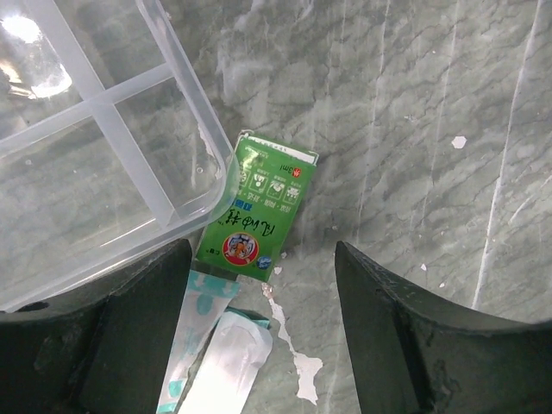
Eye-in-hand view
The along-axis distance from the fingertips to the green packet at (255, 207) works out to 0.8 centimeters.
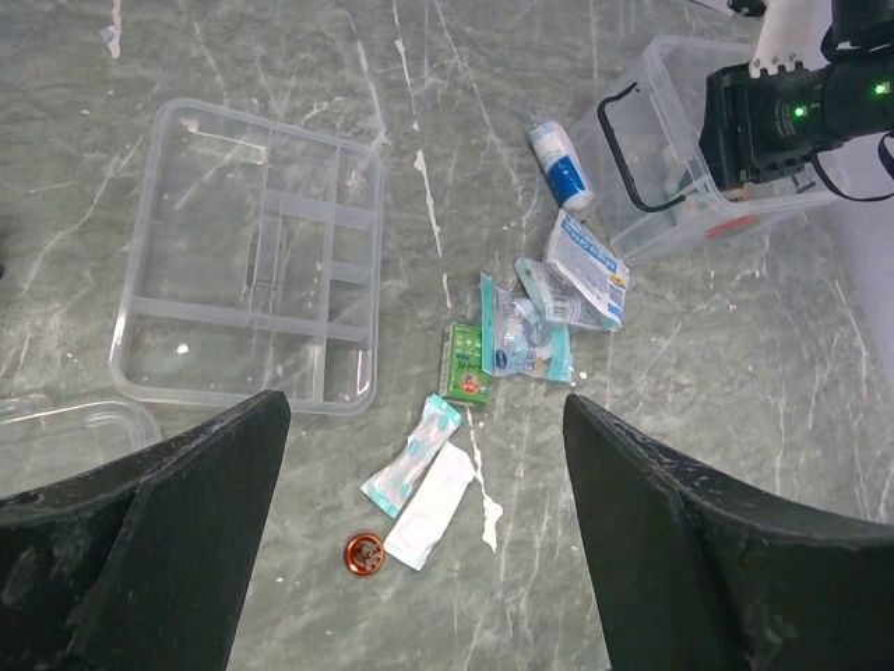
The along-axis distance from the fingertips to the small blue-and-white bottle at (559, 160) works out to 36.2 centimeters.
